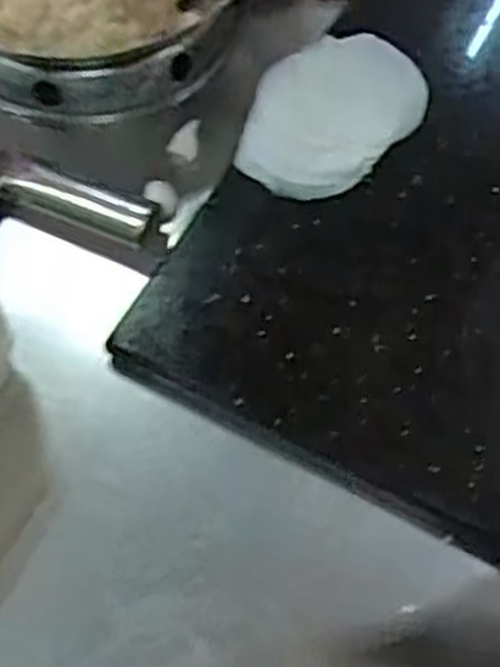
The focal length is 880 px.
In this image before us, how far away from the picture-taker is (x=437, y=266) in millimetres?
594

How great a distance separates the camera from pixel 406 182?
62.4cm

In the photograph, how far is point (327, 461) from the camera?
1.752ft

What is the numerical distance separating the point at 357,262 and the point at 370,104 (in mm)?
138

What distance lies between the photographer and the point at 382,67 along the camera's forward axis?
0.680 metres

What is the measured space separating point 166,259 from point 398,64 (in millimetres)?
240

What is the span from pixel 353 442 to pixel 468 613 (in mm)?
123

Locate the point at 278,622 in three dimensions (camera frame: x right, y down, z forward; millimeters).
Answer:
(17, 168, 495)

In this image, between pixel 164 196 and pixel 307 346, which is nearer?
pixel 307 346

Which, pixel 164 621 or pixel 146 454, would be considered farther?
pixel 146 454

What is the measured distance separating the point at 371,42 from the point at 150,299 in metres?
0.270

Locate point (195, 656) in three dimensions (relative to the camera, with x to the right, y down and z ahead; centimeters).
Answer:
(-3.1, 18.5, 48.4)

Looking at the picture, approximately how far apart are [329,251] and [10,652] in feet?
1.056

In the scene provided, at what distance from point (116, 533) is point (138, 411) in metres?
0.082

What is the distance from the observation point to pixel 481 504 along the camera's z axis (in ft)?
1.669

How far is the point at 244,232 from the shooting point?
610 mm

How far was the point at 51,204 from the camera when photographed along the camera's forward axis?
0.628 m

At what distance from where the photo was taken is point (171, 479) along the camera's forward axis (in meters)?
0.542

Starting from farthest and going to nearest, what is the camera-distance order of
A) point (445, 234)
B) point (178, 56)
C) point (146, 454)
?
point (178, 56), point (445, 234), point (146, 454)

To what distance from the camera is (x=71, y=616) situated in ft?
1.629

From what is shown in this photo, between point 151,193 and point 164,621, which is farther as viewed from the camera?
point 151,193

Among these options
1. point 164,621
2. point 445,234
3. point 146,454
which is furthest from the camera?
point 445,234

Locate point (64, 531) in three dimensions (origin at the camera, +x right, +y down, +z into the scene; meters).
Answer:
(-0.114, 0.121, 0.530)
